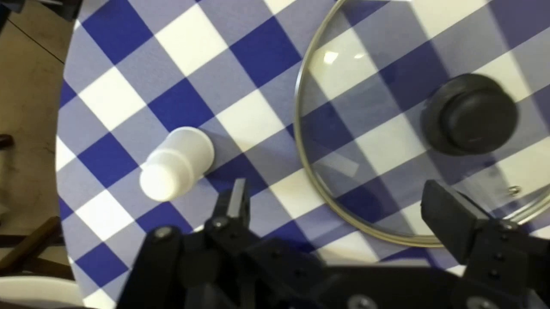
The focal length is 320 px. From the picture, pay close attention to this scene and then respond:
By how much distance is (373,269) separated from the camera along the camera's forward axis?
0.096 metres

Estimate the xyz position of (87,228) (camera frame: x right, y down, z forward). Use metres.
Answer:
(-0.198, 0.078, 0.333)

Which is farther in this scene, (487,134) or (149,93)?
(149,93)

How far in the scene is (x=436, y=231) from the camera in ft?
0.484

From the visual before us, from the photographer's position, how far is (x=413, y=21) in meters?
0.243

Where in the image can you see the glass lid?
(369, 128)

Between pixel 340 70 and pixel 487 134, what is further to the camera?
pixel 340 70

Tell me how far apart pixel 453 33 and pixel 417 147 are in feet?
0.308

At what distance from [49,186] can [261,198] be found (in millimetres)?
1485

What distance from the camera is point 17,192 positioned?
1.426m

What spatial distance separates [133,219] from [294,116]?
0.199 metres

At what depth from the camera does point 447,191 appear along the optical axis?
0.465 feet

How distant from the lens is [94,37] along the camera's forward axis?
0.270 metres

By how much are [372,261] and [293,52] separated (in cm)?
22.0

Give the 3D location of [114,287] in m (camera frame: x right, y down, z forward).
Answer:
(-0.181, 0.148, 0.354)

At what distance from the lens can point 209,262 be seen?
0.111 metres

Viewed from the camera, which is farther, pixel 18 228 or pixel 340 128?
pixel 18 228

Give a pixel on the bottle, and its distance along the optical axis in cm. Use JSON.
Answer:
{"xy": [178, 163], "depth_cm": 23.1}

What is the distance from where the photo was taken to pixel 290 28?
255mm
